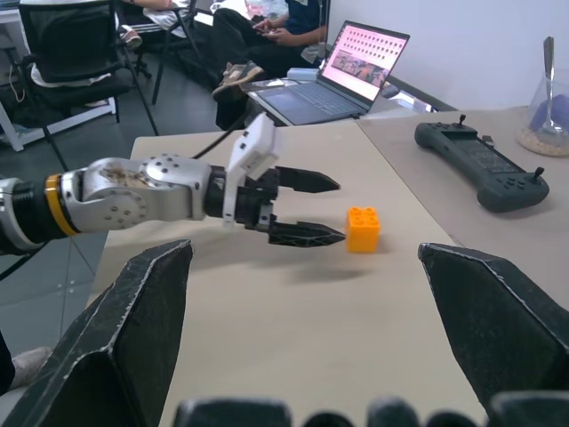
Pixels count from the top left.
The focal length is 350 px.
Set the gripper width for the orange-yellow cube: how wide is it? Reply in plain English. About 35 millimeters across.
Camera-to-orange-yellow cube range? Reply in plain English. Estimated at 362 millimeters.
